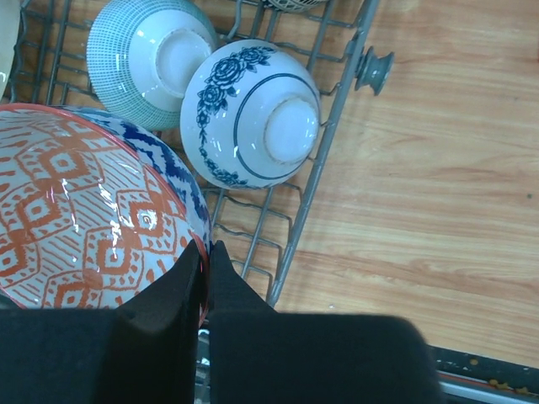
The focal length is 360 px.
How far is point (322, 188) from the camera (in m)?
0.334
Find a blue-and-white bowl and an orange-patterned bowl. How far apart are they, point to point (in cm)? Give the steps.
Blue-and-white bowl: at (152, 41), depth ≈ 24.9 cm
Orange-patterned bowl: at (77, 229), depth ≈ 18.4 cm
Difference across the image ≈ 12.7 cm
Depth difference = 24.9 - 18.4 = 6.5 cm
Distance = √(difference across the image² + depth difference²) = √(12.7² + 6.5²) = 14.3 cm
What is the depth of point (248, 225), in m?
0.353
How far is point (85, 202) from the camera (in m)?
0.179
